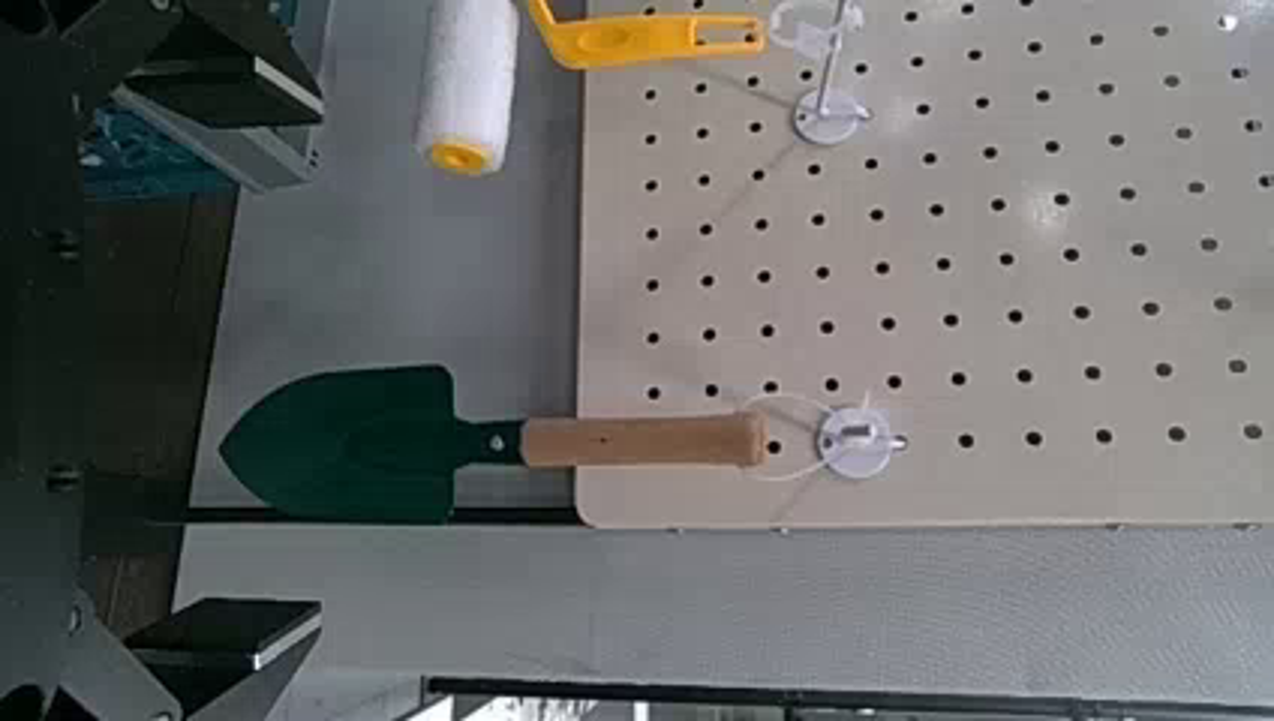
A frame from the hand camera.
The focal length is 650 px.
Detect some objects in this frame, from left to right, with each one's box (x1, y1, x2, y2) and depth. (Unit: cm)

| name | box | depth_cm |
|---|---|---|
| white paint roller | [415, 0, 520, 174] | 28.4 |
| beige pegboard | [577, 0, 1274, 529] | 31.0 |

